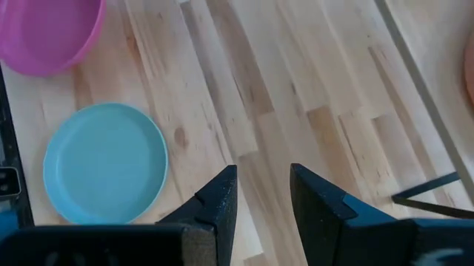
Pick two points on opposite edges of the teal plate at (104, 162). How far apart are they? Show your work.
True size ≈ 19.1 cm
Opposite edges: (42, 164), (167, 164)
Size in pixels = 167 − 42 = 125 px
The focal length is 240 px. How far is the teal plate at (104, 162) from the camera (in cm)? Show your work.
Depth = focal length × true size ÷ size in pixels = 240 × 19.1 ÷ 125 = 36.7 cm
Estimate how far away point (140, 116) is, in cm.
37.1
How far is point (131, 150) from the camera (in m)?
0.373
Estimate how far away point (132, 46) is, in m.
0.400
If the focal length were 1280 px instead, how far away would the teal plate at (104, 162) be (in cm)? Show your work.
Depth = focal length × true size ÷ size in pixels = 1280 × 19.1 ÷ 125 = 195.6 cm
